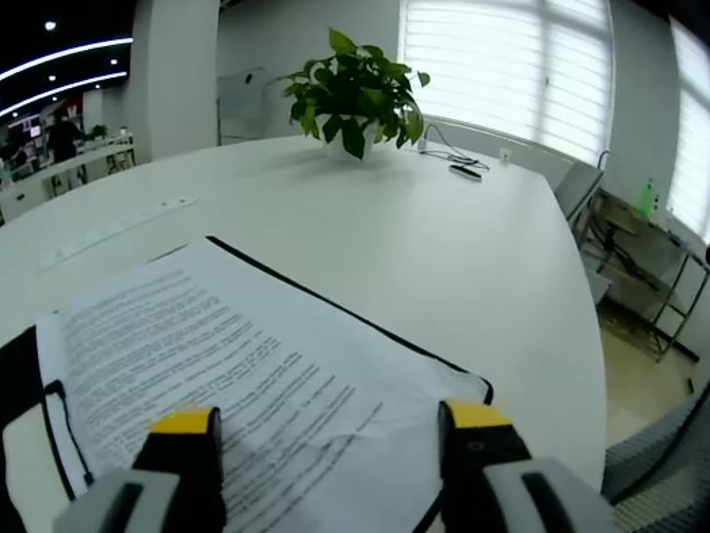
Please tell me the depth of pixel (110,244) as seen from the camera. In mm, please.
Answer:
About 270 mm.
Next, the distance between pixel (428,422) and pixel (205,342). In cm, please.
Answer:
About 14.1 cm.
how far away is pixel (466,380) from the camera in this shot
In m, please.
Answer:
About 0.153 m.
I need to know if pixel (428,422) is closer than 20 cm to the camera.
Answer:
Yes.
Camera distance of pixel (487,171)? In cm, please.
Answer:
About 94.0 cm.
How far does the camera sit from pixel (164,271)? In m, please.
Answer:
About 0.219 m.
